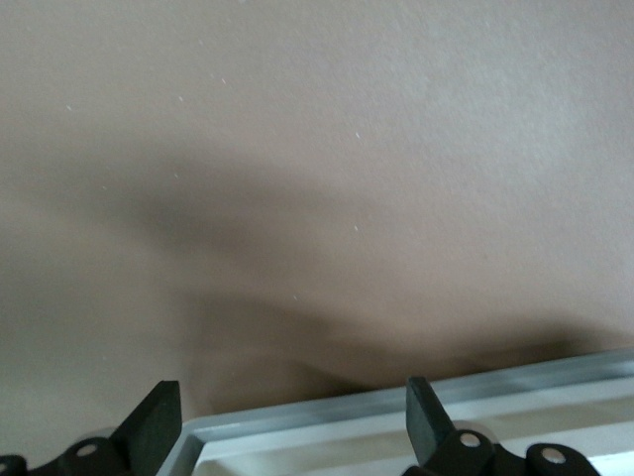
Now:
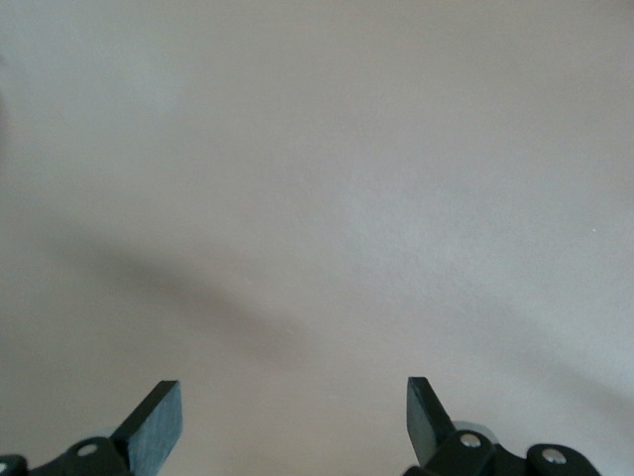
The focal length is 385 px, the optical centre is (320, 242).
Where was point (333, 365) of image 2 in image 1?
[343, 64]
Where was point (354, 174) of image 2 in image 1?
out of view
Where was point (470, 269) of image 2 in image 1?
out of view
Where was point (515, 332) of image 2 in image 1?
out of view
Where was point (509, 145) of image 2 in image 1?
out of view
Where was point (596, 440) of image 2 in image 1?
out of view
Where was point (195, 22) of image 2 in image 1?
out of view
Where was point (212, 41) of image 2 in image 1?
out of view
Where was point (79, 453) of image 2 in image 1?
on the gripper
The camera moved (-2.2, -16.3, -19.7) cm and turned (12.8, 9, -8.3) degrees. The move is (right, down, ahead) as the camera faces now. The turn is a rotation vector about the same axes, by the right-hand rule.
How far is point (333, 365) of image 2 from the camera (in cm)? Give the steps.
Match in image 1: (343, 64)
Lens distortion: small
Without the rotation = (343, 64) rotated by (-12.8, -9, 8.3) degrees = (301, 161)
Disparity in y = 161 − 365 = -204 px
Pixels from centre = 161 − 242 = -81 px
Depth = (focal length × move down − pixels from centre × move ahead) / disparity = (385 × (-16.3) − (-81) × (-19.7)) / (-204) = (-6275.5 − 1595.7) / (-204) = -7871.2 / (-204) = 38.6 cm
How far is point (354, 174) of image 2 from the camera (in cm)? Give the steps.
Match in image 1: out of view, so can't triangulate
Estimated depth ≈ 37.4 cm
